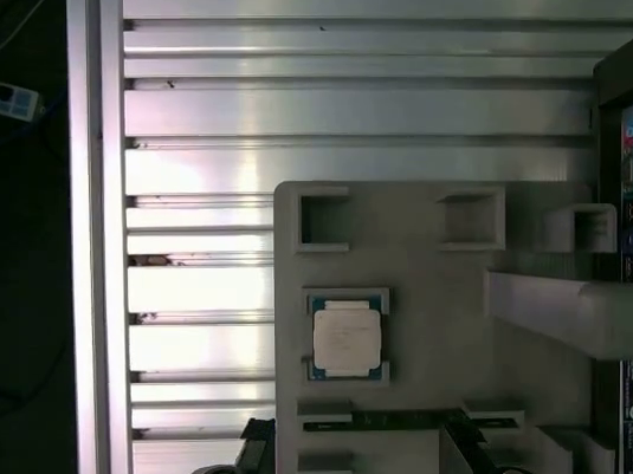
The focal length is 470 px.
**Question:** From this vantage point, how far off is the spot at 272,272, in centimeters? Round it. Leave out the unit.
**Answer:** 32

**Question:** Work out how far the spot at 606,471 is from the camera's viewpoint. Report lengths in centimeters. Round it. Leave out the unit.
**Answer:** 27

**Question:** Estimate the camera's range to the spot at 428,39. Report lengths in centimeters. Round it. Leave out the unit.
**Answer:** 32

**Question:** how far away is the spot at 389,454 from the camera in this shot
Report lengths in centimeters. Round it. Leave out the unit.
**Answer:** 31

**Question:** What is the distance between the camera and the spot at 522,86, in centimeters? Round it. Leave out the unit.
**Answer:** 32

